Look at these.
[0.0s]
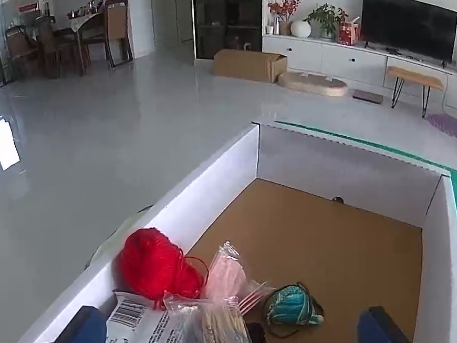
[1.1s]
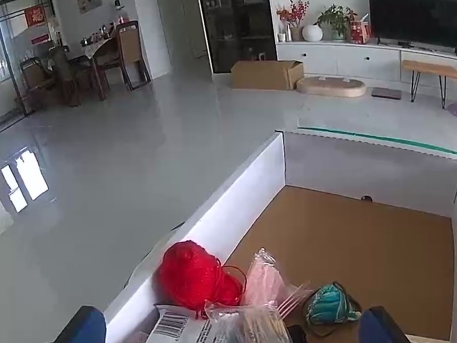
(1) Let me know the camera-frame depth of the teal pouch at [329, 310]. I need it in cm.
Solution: about 31.6 cm
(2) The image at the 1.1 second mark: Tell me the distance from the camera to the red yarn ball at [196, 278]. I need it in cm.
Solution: about 29.0 cm
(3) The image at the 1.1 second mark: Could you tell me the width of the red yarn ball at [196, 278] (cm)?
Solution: about 5.5 cm
